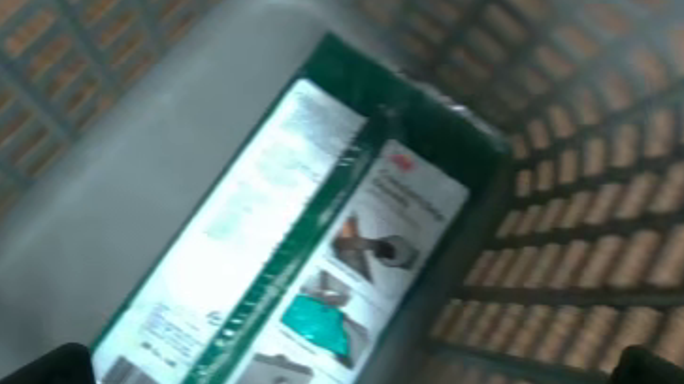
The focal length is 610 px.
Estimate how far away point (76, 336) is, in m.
0.33
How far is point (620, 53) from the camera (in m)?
0.28
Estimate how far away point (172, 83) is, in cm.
37.4
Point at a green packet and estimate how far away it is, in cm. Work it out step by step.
Pixel: (240, 339)
Edges: (174, 241), (366, 361)
Size in the image = sqrt((366 - 174)**2 + (361 - 241)**2) = 226 px
Physical size ~ 12.9 cm
Depth = focal length * physical size / size in the image = 610 * 12.9 / 226 = 34.8 cm
